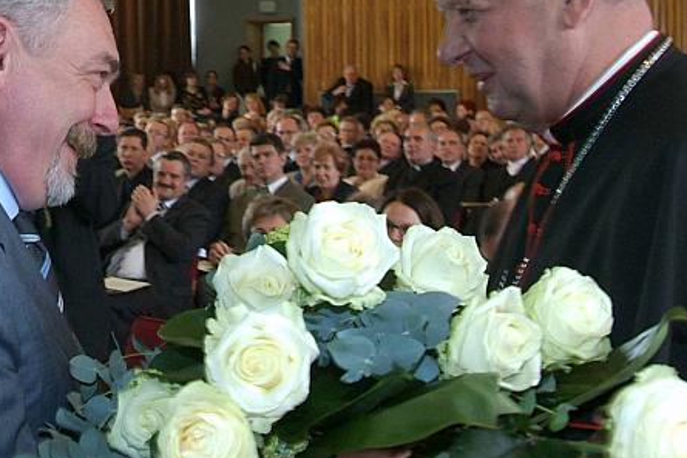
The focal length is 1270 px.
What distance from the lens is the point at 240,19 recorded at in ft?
77.2

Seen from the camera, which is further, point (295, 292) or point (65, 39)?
point (65, 39)

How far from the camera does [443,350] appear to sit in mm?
1375

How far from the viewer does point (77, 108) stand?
1707 mm

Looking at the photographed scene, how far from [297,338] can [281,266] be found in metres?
0.13

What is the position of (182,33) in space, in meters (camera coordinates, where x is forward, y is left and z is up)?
(24.04, 3.06, 3.73)

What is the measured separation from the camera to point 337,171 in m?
9.31

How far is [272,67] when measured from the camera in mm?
21628

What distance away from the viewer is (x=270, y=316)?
129cm

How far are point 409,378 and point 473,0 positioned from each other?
1021 millimetres

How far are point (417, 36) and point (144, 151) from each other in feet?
35.9

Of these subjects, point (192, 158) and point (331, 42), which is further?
point (331, 42)

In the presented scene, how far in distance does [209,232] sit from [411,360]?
22.9 feet

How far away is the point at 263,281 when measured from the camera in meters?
1.37

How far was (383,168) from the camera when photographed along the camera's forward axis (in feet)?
38.9

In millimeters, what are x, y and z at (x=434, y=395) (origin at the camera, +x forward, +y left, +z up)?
(1299, -93, -170)

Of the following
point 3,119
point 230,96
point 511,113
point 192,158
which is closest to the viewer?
point 3,119

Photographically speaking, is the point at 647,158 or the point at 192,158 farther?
the point at 192,158

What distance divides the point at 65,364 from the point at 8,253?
16 centimetres

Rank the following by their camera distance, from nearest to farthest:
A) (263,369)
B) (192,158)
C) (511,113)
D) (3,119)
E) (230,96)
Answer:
1. (263,369)
2. (3,119)
3. (511,113)
4. (192,158)
5. (230,96)

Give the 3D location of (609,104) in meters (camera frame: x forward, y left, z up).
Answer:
(2.18, -0.45, 0.21)

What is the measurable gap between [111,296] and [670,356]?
15.9 feet

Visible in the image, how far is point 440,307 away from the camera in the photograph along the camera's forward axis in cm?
137
